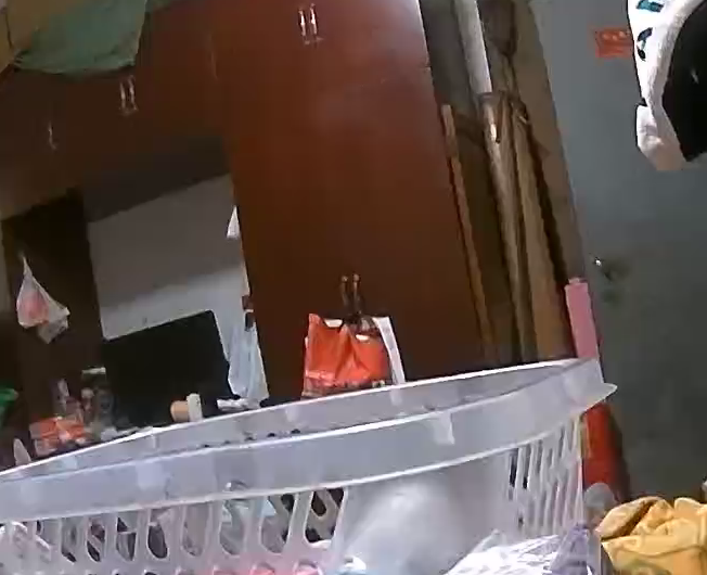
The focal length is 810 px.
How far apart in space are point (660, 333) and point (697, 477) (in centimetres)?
51.2

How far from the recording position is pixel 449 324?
100.51 inches

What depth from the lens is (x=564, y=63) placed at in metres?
2.736

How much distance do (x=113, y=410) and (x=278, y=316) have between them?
1026 mm

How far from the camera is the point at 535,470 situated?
0.238 metres

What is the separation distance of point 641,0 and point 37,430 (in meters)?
2.849

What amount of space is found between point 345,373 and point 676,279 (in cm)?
115.2

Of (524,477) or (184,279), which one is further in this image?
(184,279)

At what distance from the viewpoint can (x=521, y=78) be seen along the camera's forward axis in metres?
2.976

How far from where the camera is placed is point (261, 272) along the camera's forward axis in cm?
281.3

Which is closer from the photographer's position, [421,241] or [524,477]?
[524,477]

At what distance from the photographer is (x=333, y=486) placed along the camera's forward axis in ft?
0.713

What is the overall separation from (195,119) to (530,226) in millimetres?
1271

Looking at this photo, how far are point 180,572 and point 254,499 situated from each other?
4.8cm

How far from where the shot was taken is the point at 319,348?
264.9 cm

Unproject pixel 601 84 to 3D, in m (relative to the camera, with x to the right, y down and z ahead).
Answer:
(0.831, -0.736, 2.684)

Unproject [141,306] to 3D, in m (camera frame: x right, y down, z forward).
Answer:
(-0.954, 0.059, 3.571)

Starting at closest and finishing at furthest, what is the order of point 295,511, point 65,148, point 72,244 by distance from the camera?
point 295,511 < point 65,148 < point 72,244

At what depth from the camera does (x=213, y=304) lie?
340.0 cm

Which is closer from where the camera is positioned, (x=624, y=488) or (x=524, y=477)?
(x=524, y=477)

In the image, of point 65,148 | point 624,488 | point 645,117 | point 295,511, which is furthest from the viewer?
point 65,148

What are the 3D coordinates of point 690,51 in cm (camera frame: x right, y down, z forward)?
(52.8, -40.9, 121.2)

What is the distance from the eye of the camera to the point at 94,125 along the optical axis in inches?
122.12
